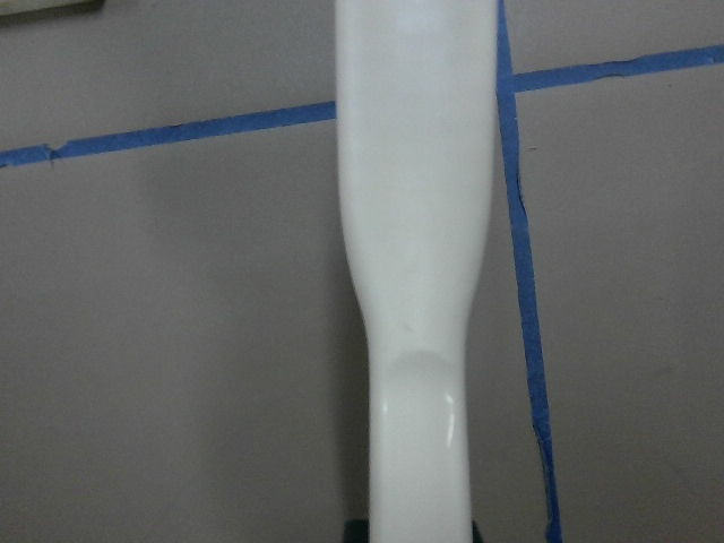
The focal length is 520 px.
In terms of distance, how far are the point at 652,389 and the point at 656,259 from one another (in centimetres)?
7.4

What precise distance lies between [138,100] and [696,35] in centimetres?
31.6

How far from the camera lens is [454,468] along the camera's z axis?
0.129 metres

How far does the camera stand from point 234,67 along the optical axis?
301 mm

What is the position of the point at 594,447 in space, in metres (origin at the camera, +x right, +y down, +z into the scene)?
(0.133, 0.102, 0.300)

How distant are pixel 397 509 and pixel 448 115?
9.8 centimetres

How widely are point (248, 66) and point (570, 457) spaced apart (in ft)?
0.958

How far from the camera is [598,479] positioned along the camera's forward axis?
0.988ft

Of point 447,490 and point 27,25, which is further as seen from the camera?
point 27,25

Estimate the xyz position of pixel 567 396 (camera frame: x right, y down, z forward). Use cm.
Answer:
(11.7, 7.3, 30.0)

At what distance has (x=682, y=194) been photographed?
0.956ft

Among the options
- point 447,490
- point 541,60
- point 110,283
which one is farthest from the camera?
point 110,283

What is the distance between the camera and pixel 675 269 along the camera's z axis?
0.294 metres

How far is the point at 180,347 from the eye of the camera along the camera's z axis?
0.312 meters

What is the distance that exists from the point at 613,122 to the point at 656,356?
13.4 cm

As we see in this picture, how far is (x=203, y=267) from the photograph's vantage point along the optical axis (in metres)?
0.308

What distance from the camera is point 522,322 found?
0.299m

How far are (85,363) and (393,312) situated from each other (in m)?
0.258

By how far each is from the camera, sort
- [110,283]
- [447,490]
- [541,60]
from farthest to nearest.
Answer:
[110,283], [541,60], [447,490]

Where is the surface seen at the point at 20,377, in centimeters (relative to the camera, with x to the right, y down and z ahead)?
(-20.9, 6.6, 31.8)

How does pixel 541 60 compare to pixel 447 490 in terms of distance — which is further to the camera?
pixel 541 60

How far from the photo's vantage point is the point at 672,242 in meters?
0.293

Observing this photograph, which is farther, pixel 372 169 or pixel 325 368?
pixel 325 368
